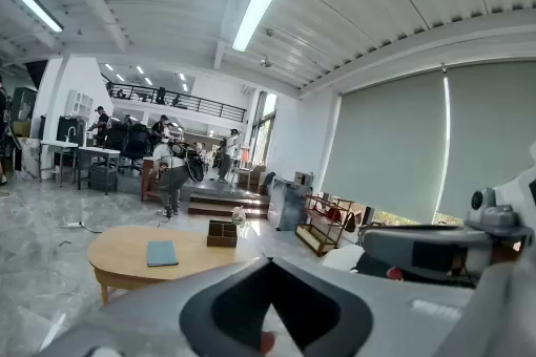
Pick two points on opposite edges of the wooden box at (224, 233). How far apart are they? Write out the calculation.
Actual size ≈ 19.6 cm
Endpoints: (208, 232), (237, 234)
Size in the image = √((237 − 208)² + (234 − 232)²) = 29 px
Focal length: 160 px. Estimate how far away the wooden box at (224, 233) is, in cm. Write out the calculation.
Depth = focal length × actual size / size in the image = 160 × 19.6 / 29 = 108.1 cm
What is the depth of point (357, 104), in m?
2.139
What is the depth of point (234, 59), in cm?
253.6
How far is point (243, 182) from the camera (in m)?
4.284
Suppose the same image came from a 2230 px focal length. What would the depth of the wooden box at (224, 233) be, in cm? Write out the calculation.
Depth = focal length × actual size / size in the image = 2230 × 19.6 / 29 = 1507.2 cm
